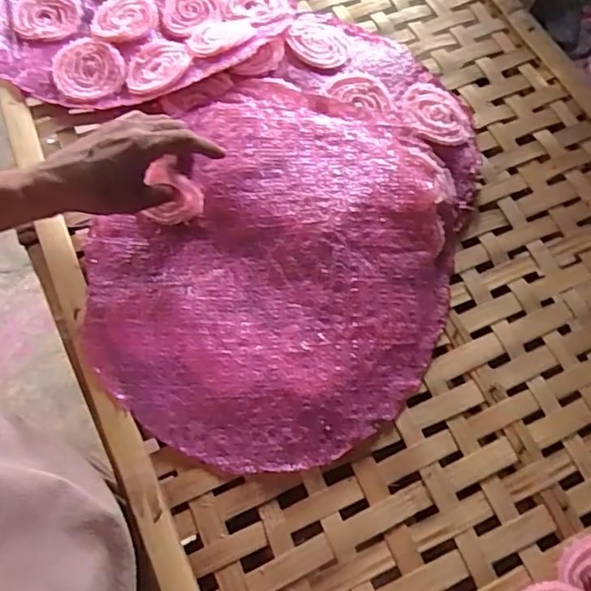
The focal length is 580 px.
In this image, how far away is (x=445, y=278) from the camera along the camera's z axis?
551 mm

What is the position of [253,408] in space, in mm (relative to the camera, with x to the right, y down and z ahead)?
(-35, 95, 485)

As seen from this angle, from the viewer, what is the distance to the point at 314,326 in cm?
50.8

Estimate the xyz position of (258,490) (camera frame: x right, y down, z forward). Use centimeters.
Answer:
(-3.0, 15.8, 46.9)

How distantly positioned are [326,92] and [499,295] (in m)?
0.268

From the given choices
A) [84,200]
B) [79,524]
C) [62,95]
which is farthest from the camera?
[62,95]

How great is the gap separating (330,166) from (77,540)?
14.90 inches

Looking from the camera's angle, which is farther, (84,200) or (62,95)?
(62,95)

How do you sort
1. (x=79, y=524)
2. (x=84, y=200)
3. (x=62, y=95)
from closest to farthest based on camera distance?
(x=79, y=524) → (x=84, y=200) → (x=62, y=95)

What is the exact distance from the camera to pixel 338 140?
22.47 inches

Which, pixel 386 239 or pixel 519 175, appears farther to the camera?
pixel 519 175

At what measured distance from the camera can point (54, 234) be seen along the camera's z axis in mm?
531

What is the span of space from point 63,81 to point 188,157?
19.4cm

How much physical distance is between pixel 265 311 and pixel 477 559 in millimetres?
265

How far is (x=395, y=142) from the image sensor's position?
57.2cm

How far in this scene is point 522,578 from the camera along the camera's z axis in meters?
0.453

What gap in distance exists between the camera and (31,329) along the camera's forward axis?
136.9cm

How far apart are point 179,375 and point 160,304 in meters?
0.067

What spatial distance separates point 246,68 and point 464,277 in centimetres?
31.2

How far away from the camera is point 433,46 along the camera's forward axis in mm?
667

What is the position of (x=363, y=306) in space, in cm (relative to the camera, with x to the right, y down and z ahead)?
(6.0, 1.0, 51.5)

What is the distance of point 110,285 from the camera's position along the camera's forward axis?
518 millimetres

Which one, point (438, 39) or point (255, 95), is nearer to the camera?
point (255, 95)
